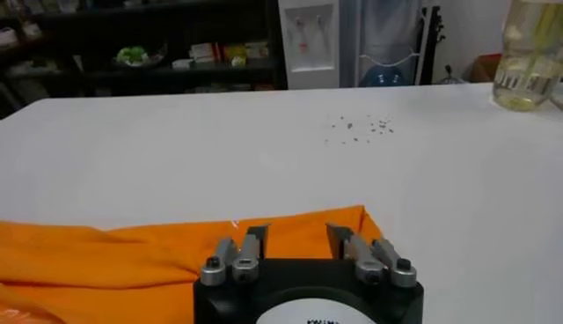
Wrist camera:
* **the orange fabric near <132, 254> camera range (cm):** 34
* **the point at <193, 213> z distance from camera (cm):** 39
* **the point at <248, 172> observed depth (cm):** 44
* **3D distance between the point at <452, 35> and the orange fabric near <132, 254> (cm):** 201
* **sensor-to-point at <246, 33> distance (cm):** 190
